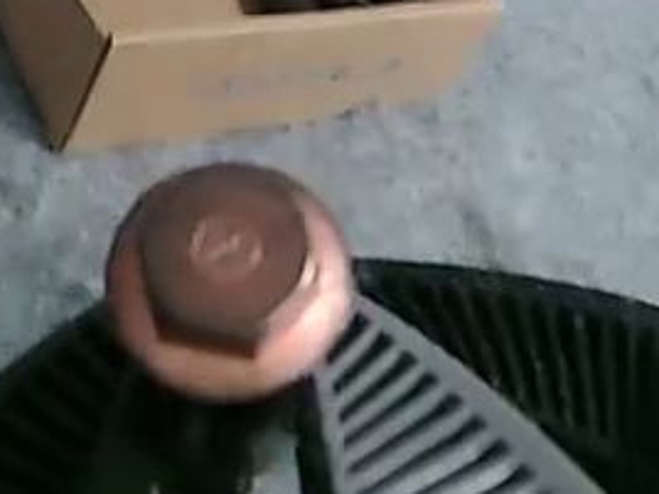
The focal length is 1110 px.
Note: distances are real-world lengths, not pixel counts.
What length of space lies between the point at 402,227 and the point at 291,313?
0.263m

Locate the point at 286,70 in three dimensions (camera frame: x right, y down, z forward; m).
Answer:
(-0.014, -0.056, 0.349)

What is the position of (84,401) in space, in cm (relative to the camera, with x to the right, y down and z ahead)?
(-2.4, 1.5, 10.9)

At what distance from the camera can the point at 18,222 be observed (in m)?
0.305

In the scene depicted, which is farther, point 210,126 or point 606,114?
point 606,114

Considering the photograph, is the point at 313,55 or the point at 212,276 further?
the point at 313,55

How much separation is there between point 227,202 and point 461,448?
0.034 metres

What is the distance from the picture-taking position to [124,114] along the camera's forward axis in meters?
0.322

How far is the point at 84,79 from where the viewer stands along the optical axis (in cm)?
30.5

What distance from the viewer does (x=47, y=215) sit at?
31.1cm

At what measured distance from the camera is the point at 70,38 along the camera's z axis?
0.308 metres

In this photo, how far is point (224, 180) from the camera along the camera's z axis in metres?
0.117

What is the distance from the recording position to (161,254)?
11.2 cm

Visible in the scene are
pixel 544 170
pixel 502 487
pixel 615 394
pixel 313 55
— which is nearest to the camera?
pixel 502 487

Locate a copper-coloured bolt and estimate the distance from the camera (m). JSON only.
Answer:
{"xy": [222, 276], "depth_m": 0.111}

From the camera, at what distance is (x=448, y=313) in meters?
0.178

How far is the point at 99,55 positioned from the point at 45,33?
0.031m

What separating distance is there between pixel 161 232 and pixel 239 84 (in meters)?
0.234
